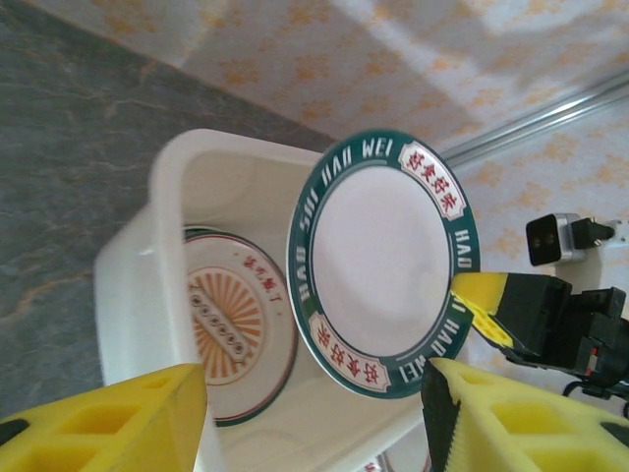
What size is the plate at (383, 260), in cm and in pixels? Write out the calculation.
Physical size ≈ 17.2 cm
Opposite edges: (383, 131), (383, 397)
Size in pixels = 397 - 131 = 266 px
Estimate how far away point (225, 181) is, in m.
0.30
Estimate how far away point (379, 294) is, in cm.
27.7
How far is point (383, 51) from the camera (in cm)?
49.3
